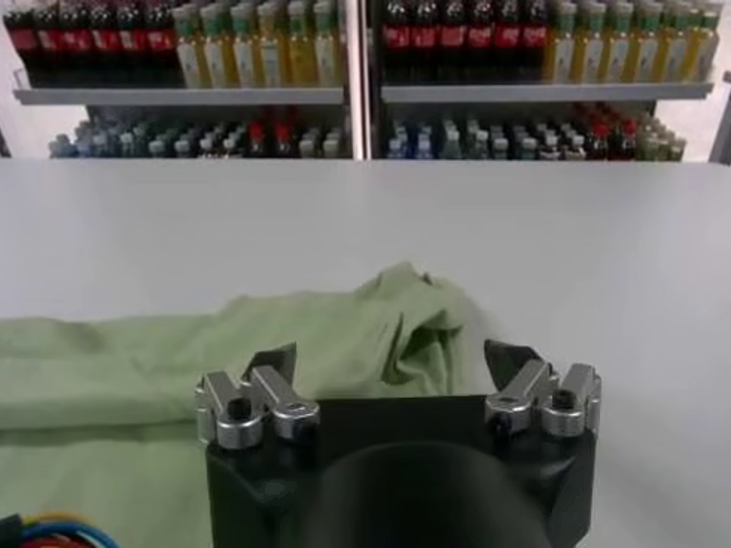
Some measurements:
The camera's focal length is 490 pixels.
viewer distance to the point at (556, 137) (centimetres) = 129.0
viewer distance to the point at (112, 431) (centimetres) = 25.6
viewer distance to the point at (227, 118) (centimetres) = 155.7
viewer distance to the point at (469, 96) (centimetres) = 123.7
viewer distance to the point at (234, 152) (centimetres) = 139.0
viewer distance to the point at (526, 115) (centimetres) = 149.5
